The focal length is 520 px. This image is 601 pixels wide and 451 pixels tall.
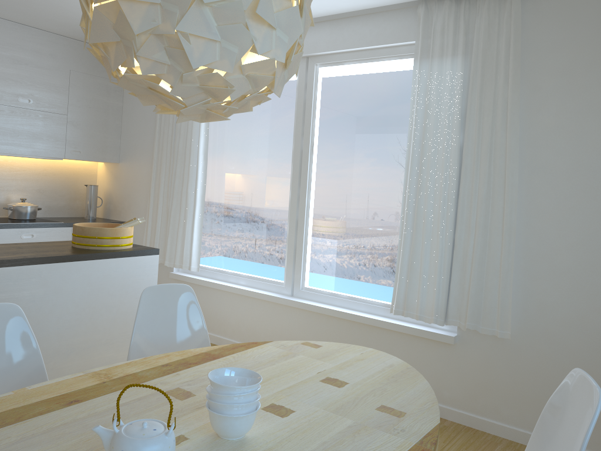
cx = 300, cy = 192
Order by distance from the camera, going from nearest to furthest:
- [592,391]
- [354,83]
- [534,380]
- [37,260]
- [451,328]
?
[592,391], [37,260], [534,380], [451,328], [354,83]

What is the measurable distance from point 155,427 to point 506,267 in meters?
2.42

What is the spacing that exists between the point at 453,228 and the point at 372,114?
107cm

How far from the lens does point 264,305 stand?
13.9 feet

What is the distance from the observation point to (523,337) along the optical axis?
307 cm

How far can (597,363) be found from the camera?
2847mm

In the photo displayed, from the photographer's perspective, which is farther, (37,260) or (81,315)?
(81,315)

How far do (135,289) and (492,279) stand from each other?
222 centimetres

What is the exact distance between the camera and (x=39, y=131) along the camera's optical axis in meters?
4.77

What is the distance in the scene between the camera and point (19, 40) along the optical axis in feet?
15.0

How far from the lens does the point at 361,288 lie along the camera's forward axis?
3.83 metres

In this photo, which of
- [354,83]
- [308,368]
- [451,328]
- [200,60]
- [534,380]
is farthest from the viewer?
[354,83]

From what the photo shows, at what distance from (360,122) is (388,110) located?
0.24 meters

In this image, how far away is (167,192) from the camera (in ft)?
16.1

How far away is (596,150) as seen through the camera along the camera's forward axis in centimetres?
288

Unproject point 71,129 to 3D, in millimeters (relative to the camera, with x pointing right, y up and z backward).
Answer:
(-2216, 611, -5022)

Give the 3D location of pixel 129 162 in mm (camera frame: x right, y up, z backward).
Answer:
(-1768, 313, -5368)

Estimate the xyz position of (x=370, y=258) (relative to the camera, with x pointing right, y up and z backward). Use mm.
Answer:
(512, -481, -3790)

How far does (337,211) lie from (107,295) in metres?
1.73

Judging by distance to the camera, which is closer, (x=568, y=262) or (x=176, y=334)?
(x=176, y=334)

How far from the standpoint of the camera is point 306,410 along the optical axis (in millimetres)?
1617

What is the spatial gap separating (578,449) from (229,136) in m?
3.71
